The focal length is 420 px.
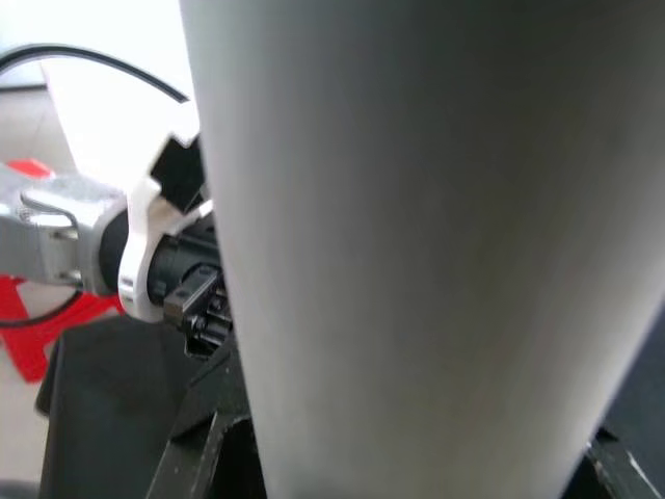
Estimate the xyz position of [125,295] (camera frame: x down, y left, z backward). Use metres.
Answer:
(0.023, 0.095, -0.193)

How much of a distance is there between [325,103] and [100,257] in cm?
19.7

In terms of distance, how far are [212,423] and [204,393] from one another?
1.0cm

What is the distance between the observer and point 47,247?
0.667 ft

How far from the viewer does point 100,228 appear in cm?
19.8

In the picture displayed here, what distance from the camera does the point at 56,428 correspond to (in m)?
0.24

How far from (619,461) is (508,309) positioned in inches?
1.61

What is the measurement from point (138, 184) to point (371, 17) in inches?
6.14

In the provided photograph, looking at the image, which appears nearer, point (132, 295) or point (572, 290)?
point (572, 290)

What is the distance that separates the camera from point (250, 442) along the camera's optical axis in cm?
6.4

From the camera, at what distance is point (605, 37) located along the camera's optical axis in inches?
1.36

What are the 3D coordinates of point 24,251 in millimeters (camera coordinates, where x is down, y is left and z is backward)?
(2, 153, -209)

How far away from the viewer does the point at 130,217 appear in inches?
7.09

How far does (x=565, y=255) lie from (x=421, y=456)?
33 millimetres

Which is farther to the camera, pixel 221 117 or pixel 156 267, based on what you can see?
pixel 156 267

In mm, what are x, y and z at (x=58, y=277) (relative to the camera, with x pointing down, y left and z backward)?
(16, 140, -214)

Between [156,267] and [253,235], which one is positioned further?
[156,267]

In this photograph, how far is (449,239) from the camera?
42mm

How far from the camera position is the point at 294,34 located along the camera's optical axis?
0.126ft

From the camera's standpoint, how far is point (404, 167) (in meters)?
0.04

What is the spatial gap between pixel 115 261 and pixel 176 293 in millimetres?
51
